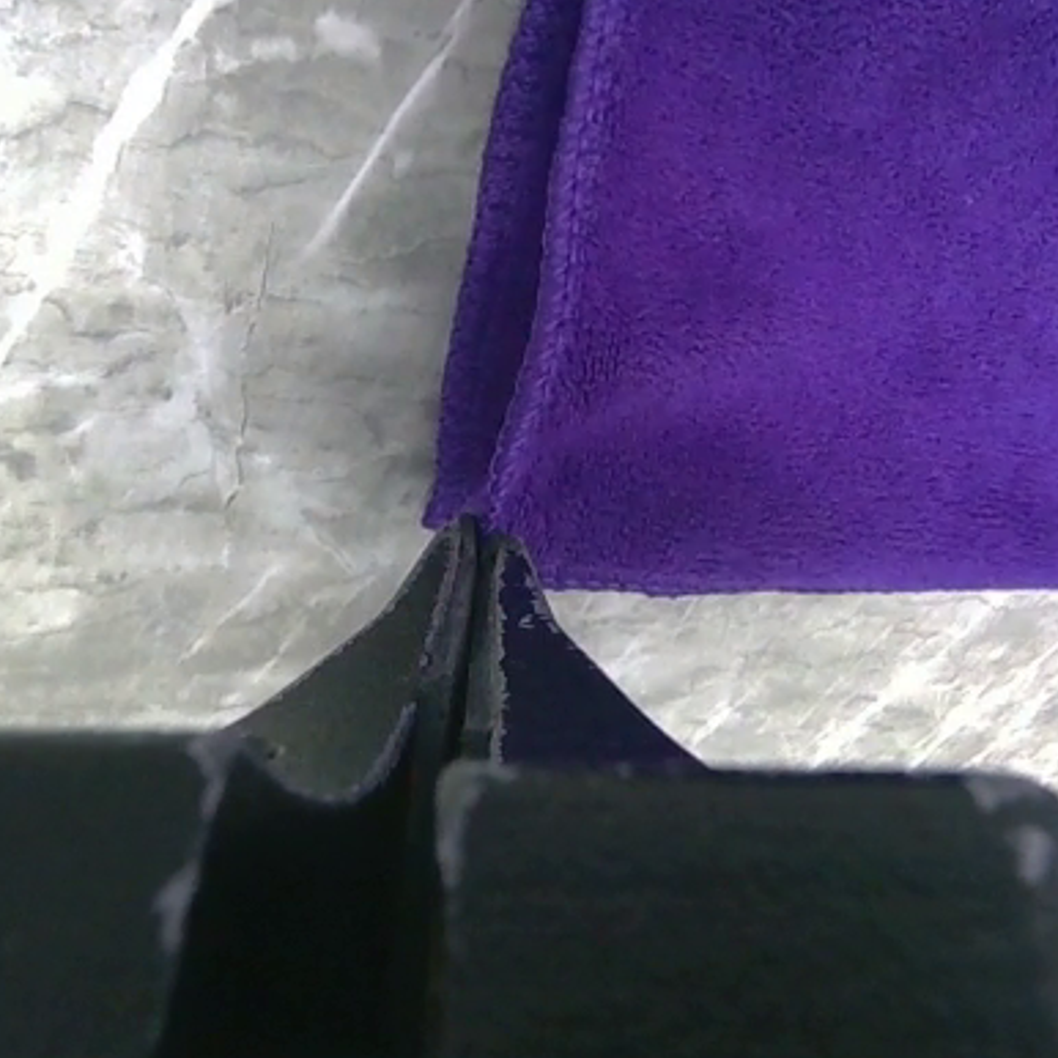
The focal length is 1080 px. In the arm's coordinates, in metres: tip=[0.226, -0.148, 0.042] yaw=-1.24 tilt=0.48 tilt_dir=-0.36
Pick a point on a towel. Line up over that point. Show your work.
Towel: at (944, 234)
Going straight down, the gripper lands at: (437, 453)
Error right in the picture ~ 0.084 m
Error up in the picture ~ 0.030 m
Picture right, in the arm's axes = (cos(yaw), sin(yaw)) = (cos(-1.24), sin(-1.24)) = (0.325, -0.946)
Picture up, in the arm's axes = (-sin(yaw), cos(yaw)) = (0.946, 0.325)
Move = error right * picture right + error up * picture up = 0.084 * (0.325, -0.946) + 0.030 * (0.946, 0.325) = (0.056, -0.070) m
Target = tip + move = (0.226, -0.148) + (0.056, -0.070) = (0.282, -0.218) m
Length of the move = sqrt(0.056**2 + (-0.070)**2) = 0.090 m
Lined up already (within 0.02 m)? 0.090 >= 0.02, so no
